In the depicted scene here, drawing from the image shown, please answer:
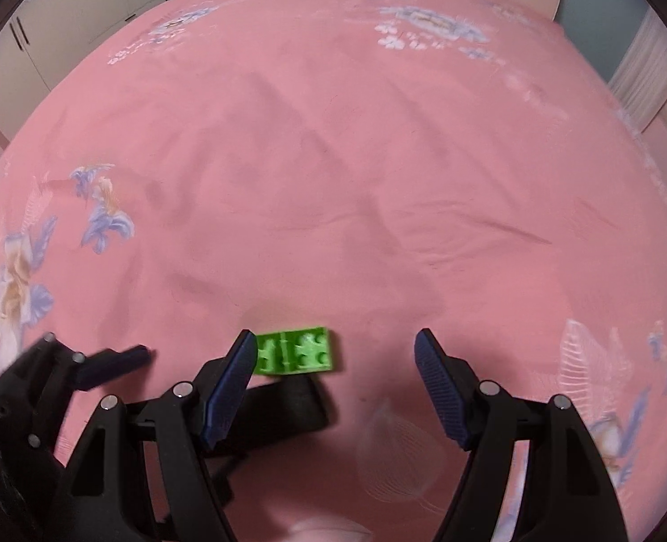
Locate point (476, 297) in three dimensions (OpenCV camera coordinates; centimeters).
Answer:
(8.7, 1.7, 15.2)

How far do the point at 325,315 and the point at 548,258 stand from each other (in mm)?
165

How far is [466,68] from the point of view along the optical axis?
0.252 metres

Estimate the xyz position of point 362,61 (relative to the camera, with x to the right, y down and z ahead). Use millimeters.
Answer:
(33, -238, 245)

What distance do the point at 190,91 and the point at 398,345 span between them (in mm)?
321

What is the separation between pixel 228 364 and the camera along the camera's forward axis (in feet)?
0.295

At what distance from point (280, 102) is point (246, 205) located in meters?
0.118

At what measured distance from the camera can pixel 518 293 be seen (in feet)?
0.490

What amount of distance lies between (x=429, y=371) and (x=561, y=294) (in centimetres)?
13.6

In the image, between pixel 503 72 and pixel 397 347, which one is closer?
pixel 397 347

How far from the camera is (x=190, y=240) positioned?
0.165m

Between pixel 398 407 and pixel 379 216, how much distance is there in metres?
0.116

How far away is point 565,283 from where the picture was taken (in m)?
0.149

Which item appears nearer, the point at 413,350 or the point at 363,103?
the point at 413,350

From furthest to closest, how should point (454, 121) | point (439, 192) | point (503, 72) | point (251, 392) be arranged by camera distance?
point (503, 72), point (454, 121), point (439, 192), point (251, 392)

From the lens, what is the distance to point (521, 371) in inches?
5.21

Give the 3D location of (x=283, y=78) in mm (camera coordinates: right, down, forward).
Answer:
(-52, -199, 231)

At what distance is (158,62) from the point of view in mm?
272

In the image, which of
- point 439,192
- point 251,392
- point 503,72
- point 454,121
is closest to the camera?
point 251,392

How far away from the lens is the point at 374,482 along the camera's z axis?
11.7 centimetres

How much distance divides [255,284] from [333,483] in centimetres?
12.4

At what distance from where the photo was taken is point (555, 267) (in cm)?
15.4

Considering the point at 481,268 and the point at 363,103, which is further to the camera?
the point at 363,103
